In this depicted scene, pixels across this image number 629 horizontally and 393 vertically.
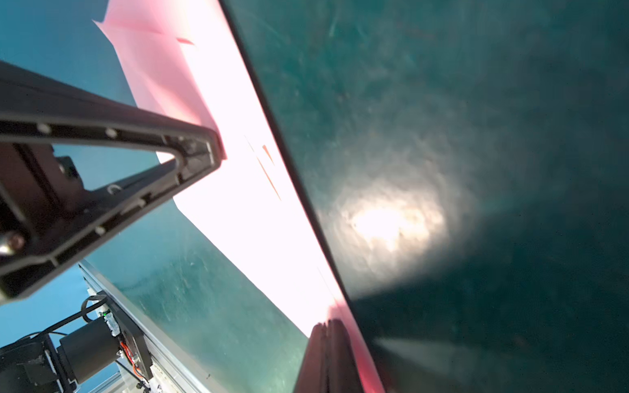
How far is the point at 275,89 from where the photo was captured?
81 mm

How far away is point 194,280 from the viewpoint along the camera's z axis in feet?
0.568

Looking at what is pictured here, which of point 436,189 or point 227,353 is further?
point 227,353

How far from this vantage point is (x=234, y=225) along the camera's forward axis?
12.1cm

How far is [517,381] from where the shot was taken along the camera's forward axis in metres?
0.061

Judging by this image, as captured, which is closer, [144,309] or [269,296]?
[269,296]

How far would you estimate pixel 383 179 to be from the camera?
0.067 m

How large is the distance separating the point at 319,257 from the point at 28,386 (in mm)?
447

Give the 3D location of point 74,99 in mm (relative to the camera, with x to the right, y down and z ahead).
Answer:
(-75, -28, 86)

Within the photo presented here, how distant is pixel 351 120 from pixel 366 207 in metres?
0.022

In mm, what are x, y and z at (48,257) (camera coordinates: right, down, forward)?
(-86, 18, 92)

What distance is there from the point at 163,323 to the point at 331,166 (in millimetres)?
259

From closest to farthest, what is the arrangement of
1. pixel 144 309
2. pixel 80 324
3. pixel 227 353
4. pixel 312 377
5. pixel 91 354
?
pixel 312 377 → pixel 227 353 → pixel 144 309 → pixel 91 354 → pixel 80 324

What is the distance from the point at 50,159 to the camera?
98mm

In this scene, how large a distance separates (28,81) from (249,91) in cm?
6.5

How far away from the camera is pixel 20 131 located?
7.9 cm

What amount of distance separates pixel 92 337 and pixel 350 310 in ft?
1.466

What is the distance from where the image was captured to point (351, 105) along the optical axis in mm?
66

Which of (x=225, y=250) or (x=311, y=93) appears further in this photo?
(x=225, y=250)

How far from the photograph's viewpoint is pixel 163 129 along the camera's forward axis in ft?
0.312

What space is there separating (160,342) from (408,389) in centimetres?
28.8

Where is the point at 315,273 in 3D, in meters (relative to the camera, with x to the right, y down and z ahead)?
(0.001, 0.024, 0.095)

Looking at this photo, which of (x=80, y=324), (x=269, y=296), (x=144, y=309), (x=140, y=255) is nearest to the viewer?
(x=269, y=296)
